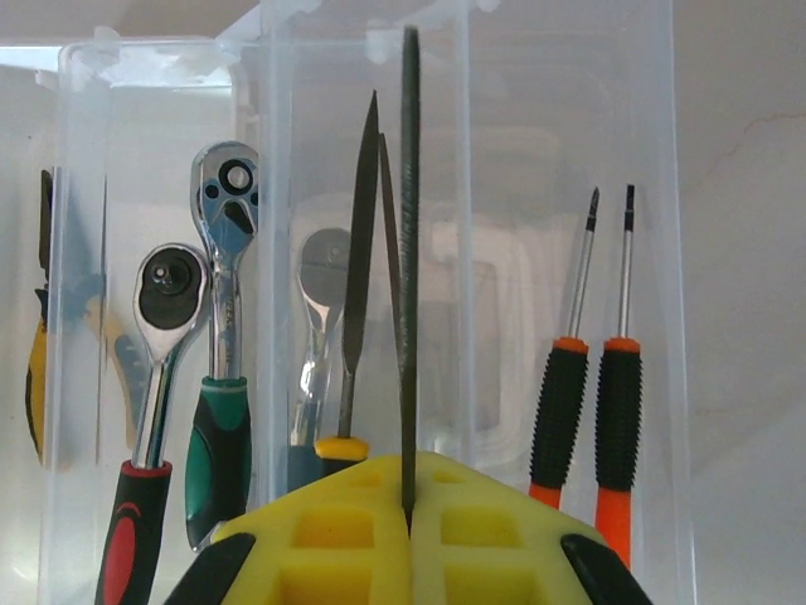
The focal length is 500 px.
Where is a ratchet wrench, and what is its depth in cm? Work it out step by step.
Location: (224, 167)
Endpoints: (217, 522), (225, 143)
Apparent span = sqrt((225 - 217)**2 + (522 - 143)**2) = 379 px
Physical span ~ 13.9 cm
Depth = focal length * physical span / apparent span = 500 * 13.9 / 379 = 18.3 cm
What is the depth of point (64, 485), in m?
0.261
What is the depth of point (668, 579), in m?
0.260
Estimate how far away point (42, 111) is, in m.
0.276
